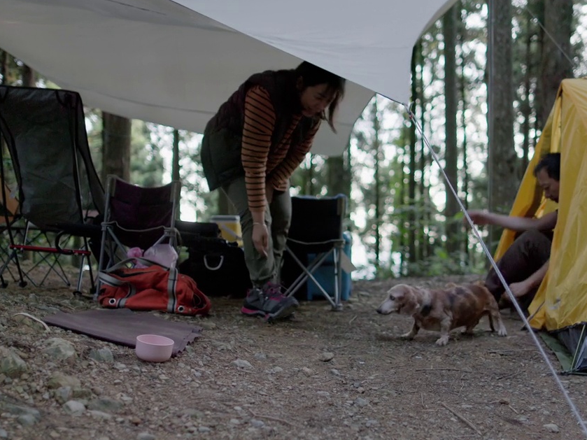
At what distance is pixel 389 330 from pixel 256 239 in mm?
1240

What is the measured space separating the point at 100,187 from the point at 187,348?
6.08 ft

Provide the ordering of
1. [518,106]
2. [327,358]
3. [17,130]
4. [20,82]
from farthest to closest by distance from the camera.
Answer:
[518,106], [20,82], [17,130], [327,358]

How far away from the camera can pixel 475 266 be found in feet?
34.7

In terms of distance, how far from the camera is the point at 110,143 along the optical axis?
26.3ft

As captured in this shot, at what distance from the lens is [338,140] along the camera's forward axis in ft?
20.5

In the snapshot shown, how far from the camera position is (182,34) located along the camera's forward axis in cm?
507

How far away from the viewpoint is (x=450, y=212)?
501 inches

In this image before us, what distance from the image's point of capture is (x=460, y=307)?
3870 mm

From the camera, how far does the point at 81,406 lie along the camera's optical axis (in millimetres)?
2081

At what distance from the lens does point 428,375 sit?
9.90 ft

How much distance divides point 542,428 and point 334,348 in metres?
1.42

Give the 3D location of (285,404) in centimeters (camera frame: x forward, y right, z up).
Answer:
(242, -3, -75)

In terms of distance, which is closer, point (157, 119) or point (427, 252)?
point (157, 119)

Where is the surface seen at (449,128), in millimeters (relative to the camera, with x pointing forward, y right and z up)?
(11883, 3107, 1822)

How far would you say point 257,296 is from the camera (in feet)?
13.2

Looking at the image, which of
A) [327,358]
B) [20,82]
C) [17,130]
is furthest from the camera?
[20,82]

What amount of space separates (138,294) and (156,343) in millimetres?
1238

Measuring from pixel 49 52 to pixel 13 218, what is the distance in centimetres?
190

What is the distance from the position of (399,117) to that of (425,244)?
607 cm

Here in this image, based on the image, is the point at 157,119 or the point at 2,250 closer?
the point at 2,250

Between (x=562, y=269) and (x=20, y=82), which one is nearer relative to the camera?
(x=562, y=269)

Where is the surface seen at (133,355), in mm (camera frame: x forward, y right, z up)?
(2707, -712, -607)
